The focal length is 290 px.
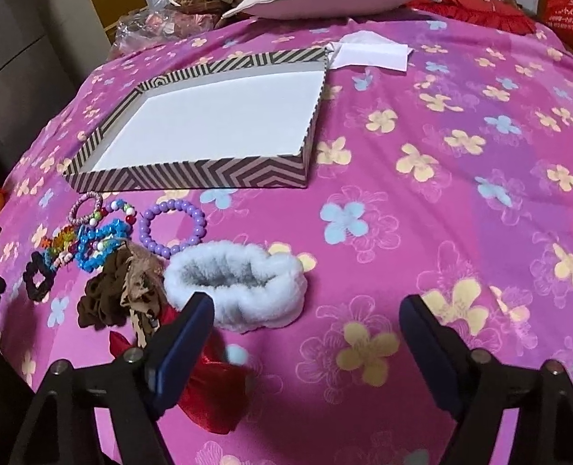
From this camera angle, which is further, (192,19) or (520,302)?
(192,19)

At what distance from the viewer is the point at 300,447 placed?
13.0cm

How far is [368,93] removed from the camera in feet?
0.972

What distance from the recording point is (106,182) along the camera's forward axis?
0.915ft

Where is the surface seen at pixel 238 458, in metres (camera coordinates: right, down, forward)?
(-0.032, 0.139, 0.131)

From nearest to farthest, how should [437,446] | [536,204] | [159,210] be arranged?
1. [437,446]
2. [536,204]
3. [159,210]

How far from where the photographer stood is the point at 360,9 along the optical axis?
17.46 inches

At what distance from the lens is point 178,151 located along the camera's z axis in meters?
0.307

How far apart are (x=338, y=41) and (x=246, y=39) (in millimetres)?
237

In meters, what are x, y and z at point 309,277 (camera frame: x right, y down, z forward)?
(0.015, 0.031, 0.191)

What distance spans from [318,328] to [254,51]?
1.651 ft

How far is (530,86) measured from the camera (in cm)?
27.2

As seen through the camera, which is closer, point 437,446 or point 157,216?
point 437,446

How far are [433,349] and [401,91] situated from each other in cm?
31.7

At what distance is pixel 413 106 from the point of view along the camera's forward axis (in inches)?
10.82

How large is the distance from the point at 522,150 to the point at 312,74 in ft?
0.935

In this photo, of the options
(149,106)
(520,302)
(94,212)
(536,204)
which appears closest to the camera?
(520,302)

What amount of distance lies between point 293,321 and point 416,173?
6.05 inches

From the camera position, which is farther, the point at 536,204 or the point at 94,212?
the point at 94,212

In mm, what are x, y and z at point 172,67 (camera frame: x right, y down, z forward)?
(-235, -325, 467)

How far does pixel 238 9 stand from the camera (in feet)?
1.394

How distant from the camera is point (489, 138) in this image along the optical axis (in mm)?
227

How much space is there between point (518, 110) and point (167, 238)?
0.427m
